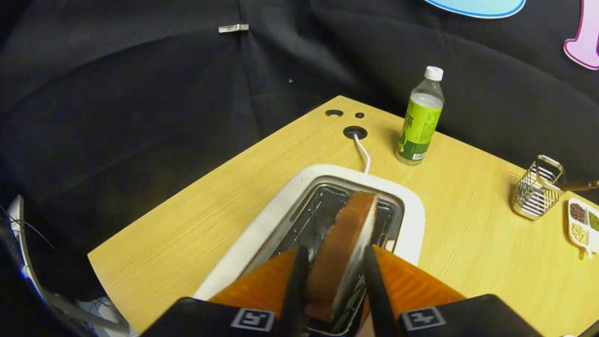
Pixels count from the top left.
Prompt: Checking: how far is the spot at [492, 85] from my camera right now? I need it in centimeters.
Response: 40.7

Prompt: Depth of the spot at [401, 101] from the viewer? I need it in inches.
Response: 24.1

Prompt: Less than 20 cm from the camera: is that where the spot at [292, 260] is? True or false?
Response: true

